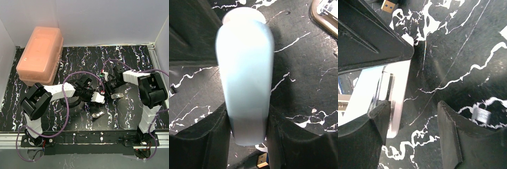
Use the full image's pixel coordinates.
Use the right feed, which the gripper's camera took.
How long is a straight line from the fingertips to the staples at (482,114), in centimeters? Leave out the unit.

6.3

